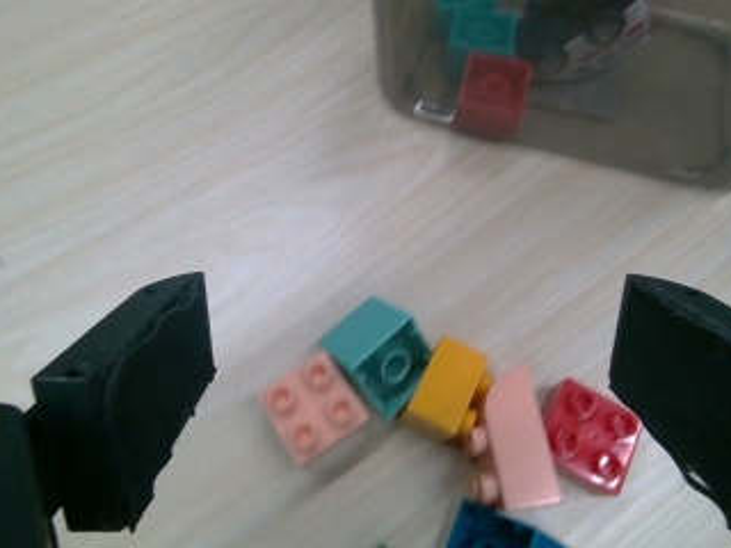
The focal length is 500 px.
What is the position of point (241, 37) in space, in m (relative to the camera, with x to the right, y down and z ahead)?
(-0.073, -0.139, 0.291)

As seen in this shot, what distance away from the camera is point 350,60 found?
28.4 centimetres

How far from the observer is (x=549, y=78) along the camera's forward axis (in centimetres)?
22.3

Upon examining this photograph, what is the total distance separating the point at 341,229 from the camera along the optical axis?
0.785ft

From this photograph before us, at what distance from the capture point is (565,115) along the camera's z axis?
23.2 centimetres

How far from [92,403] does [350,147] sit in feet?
0.71

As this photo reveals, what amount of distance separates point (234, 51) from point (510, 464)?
0.26 meters

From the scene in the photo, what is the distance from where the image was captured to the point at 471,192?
0.25 metres

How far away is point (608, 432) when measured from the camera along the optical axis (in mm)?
182

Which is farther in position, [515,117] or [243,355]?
[515,117]

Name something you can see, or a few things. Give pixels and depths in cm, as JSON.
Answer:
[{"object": "red brick", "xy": [494, 92], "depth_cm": 22.8}]

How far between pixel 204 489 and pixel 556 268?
7.04 inches

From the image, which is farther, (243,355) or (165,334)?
(243,355)

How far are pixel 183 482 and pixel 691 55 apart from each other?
26.3 centimetres

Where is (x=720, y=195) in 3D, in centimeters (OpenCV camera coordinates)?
(17.8, -4.0, 24.6)

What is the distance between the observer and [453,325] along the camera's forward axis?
220mm

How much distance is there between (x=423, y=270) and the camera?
23.1cm

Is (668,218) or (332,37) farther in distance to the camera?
(332,37)
